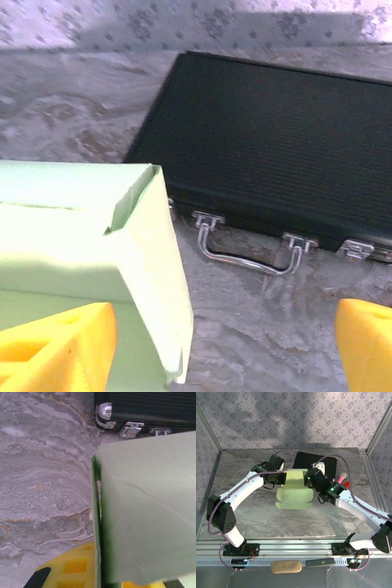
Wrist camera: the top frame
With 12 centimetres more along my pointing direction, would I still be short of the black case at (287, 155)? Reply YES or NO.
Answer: YES
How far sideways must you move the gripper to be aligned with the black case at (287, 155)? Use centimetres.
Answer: 6.5 centimetres right
